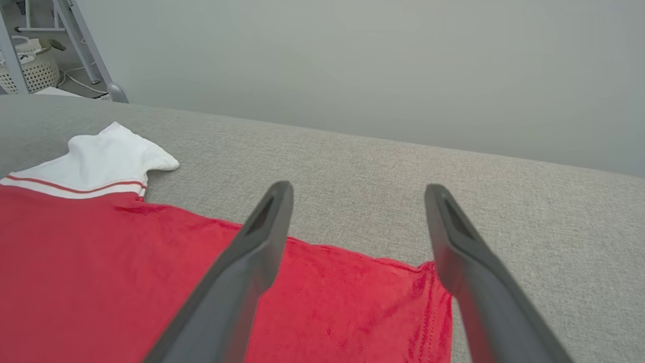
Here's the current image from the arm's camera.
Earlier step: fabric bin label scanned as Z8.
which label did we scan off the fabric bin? The fabric bin label was scanned as Z8.
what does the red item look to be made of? Soft, plush fabric
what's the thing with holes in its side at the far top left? It's a white or cream basket with some items in it.
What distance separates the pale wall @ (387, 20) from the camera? 0.488 m.
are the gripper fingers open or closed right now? The gripper fingers are open, with a wide gap between them.
